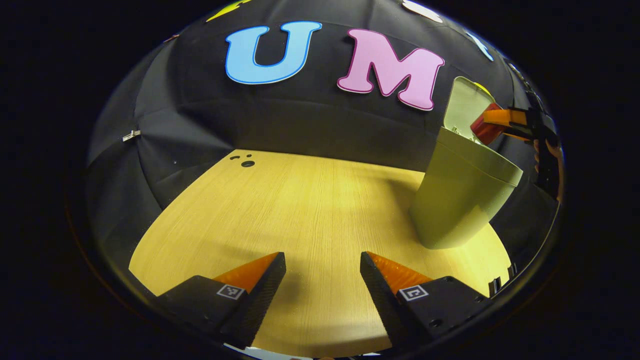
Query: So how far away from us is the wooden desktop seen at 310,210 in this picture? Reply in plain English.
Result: I'd estimate 399 mm.
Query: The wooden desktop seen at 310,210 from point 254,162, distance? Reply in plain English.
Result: They're about 363 mm apart.
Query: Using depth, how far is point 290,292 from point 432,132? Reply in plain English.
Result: Best guess: 712 mm.
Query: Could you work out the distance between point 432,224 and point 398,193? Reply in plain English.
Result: Roughly 230 mm in a straight line.
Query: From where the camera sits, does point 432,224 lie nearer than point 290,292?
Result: no
